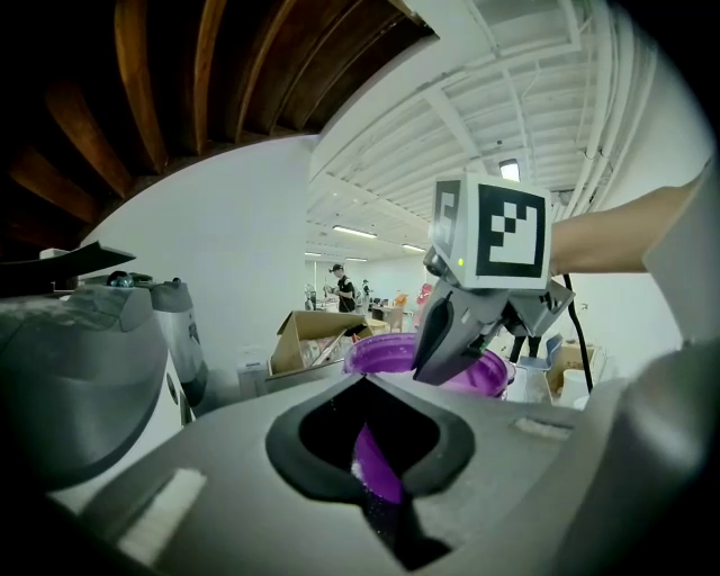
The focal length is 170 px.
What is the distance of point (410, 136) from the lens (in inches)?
51.96

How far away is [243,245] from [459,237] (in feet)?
4.268

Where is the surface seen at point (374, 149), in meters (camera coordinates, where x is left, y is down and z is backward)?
(-0.137, -1.538, -1.531)

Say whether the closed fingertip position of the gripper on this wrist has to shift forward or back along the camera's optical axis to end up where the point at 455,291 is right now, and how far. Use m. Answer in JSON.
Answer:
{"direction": "forward", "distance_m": 0.027}

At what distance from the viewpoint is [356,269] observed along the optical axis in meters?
5.720

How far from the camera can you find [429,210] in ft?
9.831

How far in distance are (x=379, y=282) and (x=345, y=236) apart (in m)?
2.027

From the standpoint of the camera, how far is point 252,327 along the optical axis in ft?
3.624

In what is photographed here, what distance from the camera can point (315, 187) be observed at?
2020mm

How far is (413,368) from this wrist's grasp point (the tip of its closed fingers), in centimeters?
8.1

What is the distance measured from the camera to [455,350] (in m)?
0.119

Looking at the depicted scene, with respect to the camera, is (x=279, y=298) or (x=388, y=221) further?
(x=388, y=221)

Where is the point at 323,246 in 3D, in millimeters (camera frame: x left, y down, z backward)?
(1064, -1222, -4615)

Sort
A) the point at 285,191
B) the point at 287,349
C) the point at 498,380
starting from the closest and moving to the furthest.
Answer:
the point at 498,380
the point at 287,349
the point at 285,191

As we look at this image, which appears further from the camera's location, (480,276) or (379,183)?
(379,183)

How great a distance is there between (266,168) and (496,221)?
1527 millimetres

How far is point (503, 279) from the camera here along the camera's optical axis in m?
0.077

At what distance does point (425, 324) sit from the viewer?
0.175 metres

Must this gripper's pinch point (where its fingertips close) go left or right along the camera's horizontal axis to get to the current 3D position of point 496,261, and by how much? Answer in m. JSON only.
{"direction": "right", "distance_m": 0.064}

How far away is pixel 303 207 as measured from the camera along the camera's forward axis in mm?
1315

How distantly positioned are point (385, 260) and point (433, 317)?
18.559ft

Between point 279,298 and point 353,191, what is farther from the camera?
point 353,191

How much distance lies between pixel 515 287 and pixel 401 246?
16.877ft

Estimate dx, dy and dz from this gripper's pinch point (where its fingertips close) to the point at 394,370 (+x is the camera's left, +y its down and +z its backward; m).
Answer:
(-0.040, 0.065, -0.125)

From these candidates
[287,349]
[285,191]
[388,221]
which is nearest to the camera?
[287,349]

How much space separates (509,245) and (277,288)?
4.468ft

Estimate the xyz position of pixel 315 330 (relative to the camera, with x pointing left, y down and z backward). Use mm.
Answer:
(260, 226, -932)
